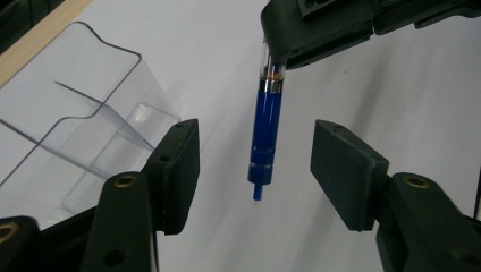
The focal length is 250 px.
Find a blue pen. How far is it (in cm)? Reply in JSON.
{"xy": [272, 69], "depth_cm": 10.8}
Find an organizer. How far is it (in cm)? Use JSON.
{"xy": [89, 149], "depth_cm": 16.0}
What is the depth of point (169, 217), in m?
0.077
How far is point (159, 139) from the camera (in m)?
0.229
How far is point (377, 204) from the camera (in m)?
0.078
